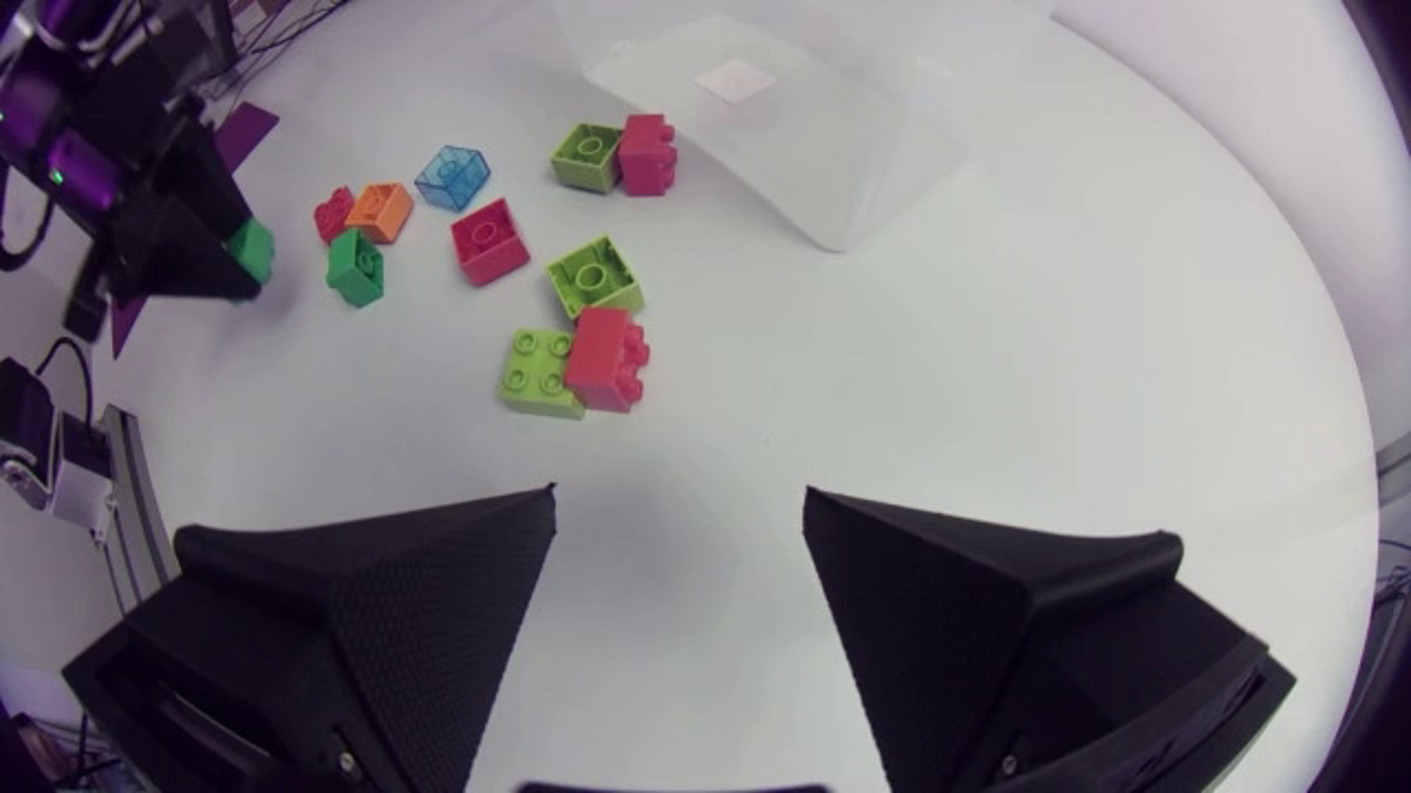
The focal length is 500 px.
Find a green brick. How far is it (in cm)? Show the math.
Location: (536, 393)
Edges: (540, 412), (545, 330)
Apparent size = sqrt((545 - 540)^2 + (412 - 330)^2) = 82 px
Actual size ≈ 3.4 cm
Distance from the camera = focal length * actual size / apparent size = 500 * 3.4 / 82 = 20.7 cm
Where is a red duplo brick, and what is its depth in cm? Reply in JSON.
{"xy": [492, 252], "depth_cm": 21.7}
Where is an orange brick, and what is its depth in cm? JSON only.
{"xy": [380, 212], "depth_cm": 24.4}
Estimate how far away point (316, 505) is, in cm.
19.8
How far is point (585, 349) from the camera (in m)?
0.182
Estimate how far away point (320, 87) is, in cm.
38.3
